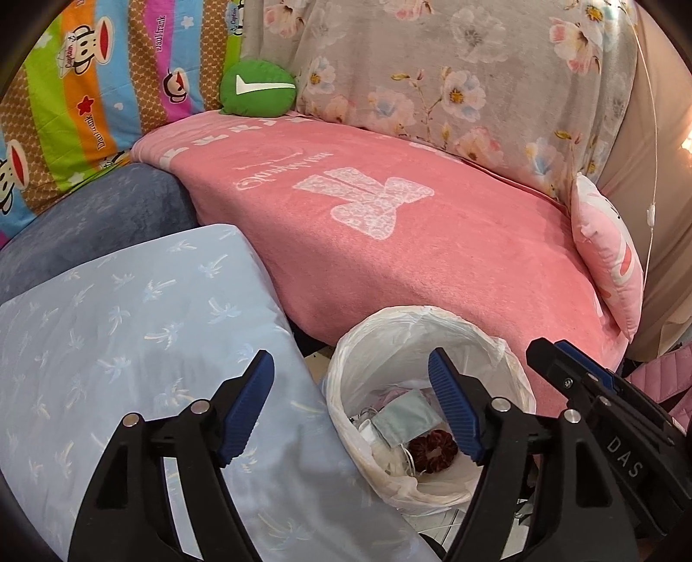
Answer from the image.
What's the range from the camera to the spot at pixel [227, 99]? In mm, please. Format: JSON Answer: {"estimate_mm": 859}
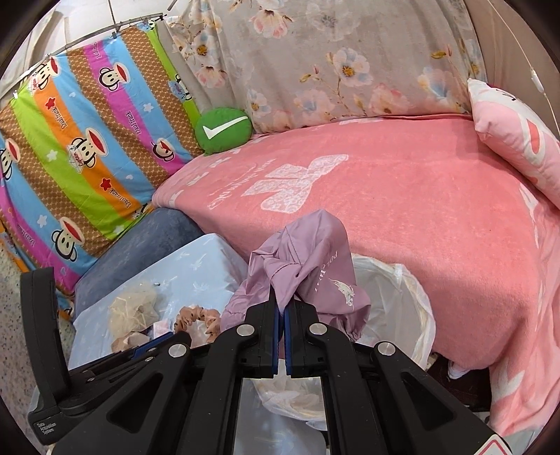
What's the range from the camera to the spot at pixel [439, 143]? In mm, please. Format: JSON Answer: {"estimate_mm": 424}
